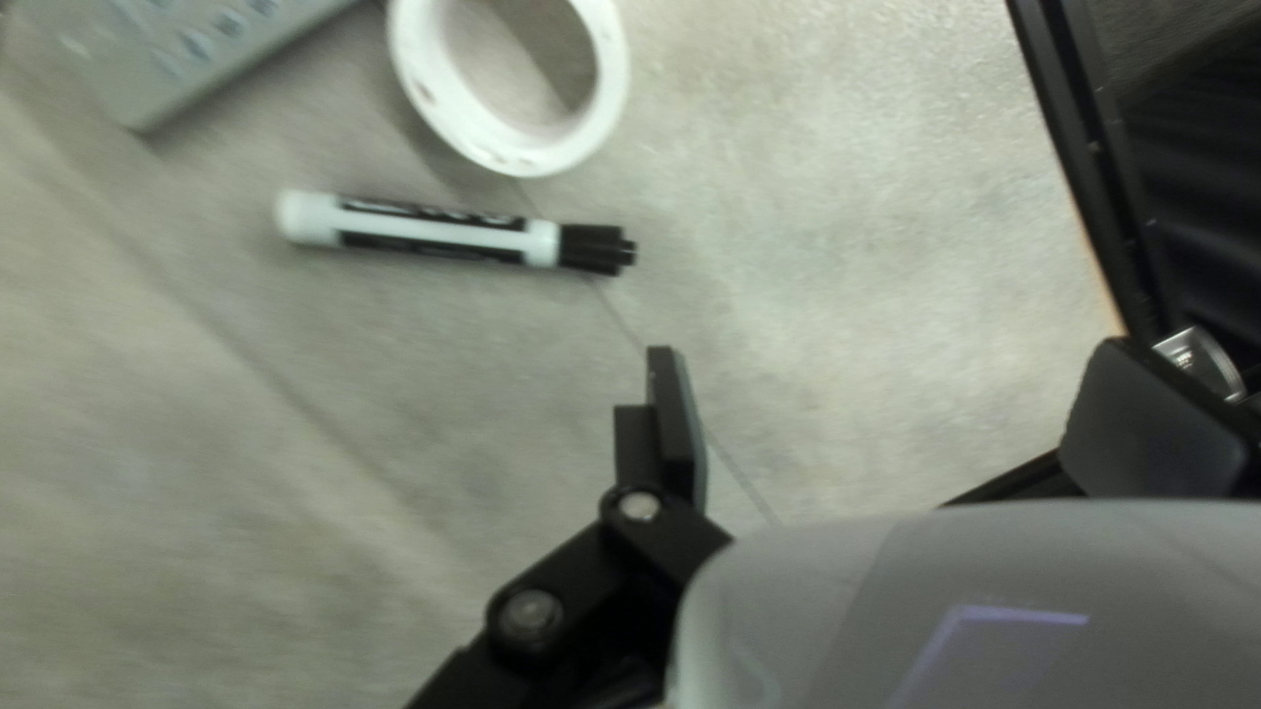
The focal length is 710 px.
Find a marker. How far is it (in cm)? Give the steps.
Location: (321, 220)
Edge pixels: (276, 214), (635, 253)
Size in pixels = √((635 − 276)² + (253 − 214)²) = 361 px
True size ≈ 11.2 cm
Distance = focal length × true size ÷ size in pixels = 710 × 11.2 ÷ 361 = 22.0 cm
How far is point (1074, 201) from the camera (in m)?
0.248
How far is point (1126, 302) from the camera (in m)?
0.270
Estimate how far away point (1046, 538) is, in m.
0.079
